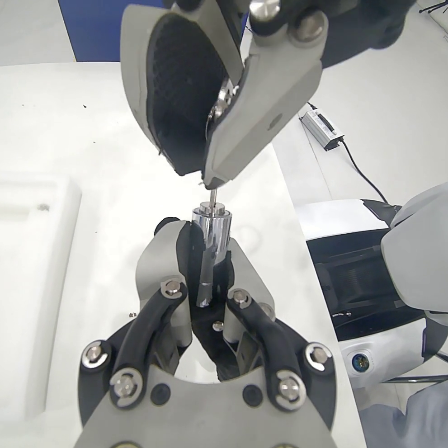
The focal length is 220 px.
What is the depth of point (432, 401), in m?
0.429
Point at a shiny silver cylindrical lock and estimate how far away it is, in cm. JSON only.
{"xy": [213, 223], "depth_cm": 10.6}
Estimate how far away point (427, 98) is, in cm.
181.2
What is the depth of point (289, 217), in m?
0.382
